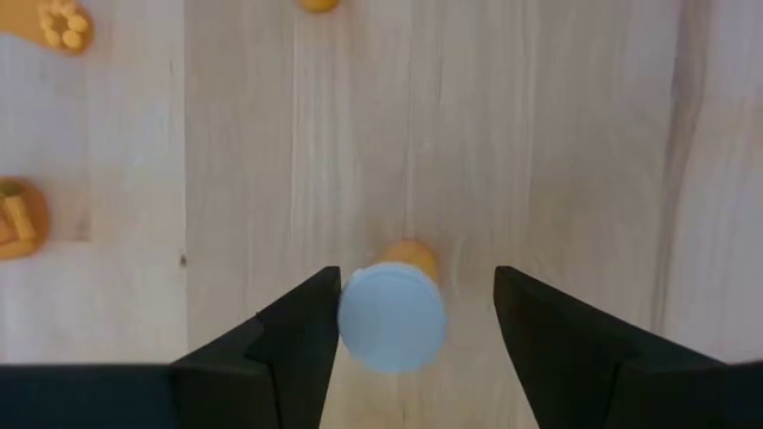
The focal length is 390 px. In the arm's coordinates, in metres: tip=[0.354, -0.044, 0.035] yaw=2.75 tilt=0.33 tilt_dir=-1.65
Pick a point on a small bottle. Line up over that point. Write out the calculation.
Small bottle: pixel (394, 312)
Going straight down, the gripper lands at: (420, 285)
Gap right in the image ≈ -0.006 m
Gap up in the image ≈ -0.002 m
Image right, in the arm's axes = (cos(yaw), sin(yaw)) = (cos(2.75), sin(2.75)) = (-0.924, 0.382)
Image up, in the arm's axes = (-sin(yaw), cos(yaw)) = (-0.382, -0.924)
Move = gap right × image right + gap up × image up = -0.006 × (-0.924, 0.382) + (-0.002) × (-0.382, -0.924) = (0.006, 0.000) m
Target = tip + move = (0.354, -0.044) + (0.006, 0.000) = (0.360, -0.044) m
Length of the move = √(0.006² + 0.000²) = 0.006 m
Lined up before the move (within 0.02 m)? 0.006 < 0.02, so yes
